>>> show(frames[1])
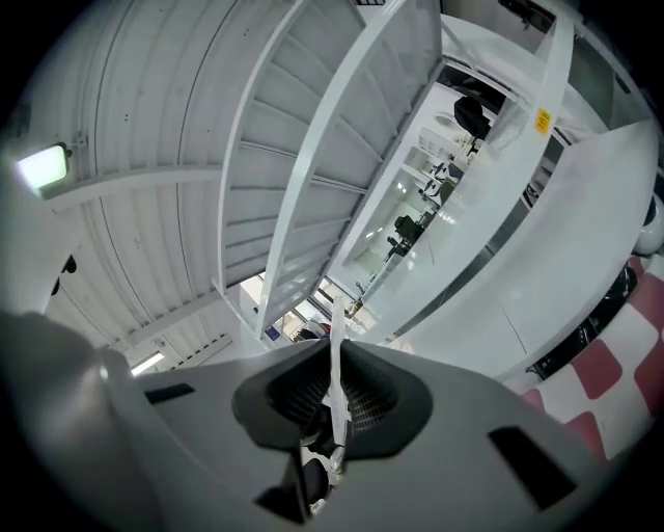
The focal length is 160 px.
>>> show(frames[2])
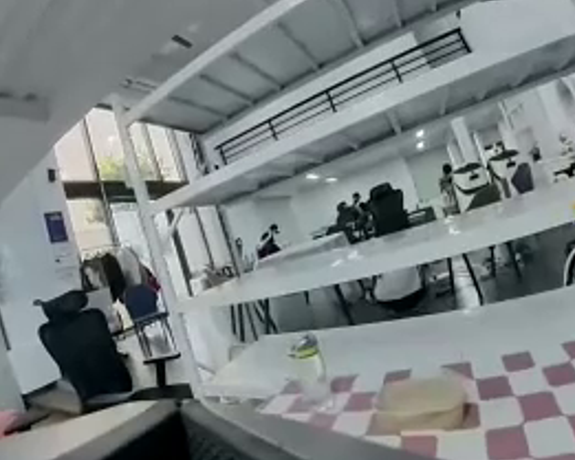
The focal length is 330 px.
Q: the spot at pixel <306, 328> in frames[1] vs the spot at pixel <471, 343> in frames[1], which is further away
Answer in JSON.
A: {"estimate": "spot at pixel <306, 328> in frames[1]"}
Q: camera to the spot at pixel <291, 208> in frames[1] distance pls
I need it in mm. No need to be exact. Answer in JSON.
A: {"estimate_mm": 416}
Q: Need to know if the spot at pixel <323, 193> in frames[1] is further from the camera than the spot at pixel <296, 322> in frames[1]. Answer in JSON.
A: {"estimate": false}
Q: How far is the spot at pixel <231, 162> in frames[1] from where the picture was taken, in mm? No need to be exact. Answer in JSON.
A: {"estimate_mm": 511}
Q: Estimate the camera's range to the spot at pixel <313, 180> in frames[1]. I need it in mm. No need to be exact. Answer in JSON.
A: {"estimate_mm": 424}
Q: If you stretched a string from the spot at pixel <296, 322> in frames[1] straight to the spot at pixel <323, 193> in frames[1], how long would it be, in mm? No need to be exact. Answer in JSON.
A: {"estimate_mm": 4828}
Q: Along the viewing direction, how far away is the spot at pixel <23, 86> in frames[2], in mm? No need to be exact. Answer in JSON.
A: {"estimate_mm": 1942}
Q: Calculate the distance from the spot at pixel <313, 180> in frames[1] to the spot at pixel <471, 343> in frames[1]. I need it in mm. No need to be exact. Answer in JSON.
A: {"estimate_mm": 798}
